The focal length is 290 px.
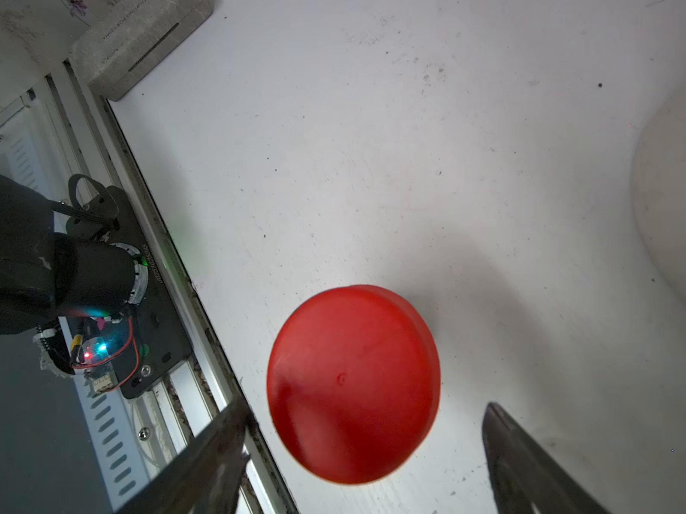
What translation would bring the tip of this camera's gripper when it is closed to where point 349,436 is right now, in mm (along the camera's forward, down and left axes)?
(6, 8, 5)

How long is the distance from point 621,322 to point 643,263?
1.77 inches

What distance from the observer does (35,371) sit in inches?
12.17

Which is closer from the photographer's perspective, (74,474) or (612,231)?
(612,231)

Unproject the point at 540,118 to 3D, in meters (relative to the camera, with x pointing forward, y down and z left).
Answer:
(0.234, -0.110, -0.169)

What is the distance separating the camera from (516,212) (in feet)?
0.74

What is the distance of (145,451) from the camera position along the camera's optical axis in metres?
0.26

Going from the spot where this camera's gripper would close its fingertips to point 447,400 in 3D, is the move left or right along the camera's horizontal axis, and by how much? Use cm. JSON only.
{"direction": "right", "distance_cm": 7.2}

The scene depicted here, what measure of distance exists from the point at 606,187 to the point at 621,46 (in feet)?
0.40

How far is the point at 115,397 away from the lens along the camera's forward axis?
11.04 inches

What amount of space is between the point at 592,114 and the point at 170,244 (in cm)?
40.3

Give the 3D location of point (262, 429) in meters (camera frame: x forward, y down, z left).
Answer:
(0.244, 0.133, 0.065)

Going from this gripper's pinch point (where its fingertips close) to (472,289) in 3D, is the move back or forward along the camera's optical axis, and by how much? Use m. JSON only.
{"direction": "forward", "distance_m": 0.127}

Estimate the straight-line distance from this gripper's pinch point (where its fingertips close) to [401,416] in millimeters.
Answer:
13

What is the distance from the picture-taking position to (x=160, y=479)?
6.8 centimetres

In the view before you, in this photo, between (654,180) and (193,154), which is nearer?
(654,180)

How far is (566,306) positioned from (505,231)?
0.219ft

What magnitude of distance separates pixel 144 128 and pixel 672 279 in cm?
50.1

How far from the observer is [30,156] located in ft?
1.22

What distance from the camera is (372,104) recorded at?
10.88 inches

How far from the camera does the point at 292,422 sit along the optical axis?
10.7 cm

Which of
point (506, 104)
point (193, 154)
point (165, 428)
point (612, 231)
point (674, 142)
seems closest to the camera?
point (674, 142)

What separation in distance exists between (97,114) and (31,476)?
1.165 feet

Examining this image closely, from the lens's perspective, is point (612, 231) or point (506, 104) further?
point (506, 104)

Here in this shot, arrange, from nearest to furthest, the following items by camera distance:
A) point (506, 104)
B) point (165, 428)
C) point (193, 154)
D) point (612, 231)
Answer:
point (612, 231) → point (506, 104) → point (165, 428) → point (193, 154)

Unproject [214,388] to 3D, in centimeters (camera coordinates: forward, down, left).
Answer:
(26.1, 10.7, 11.1)

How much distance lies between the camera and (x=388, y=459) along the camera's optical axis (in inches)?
3.82
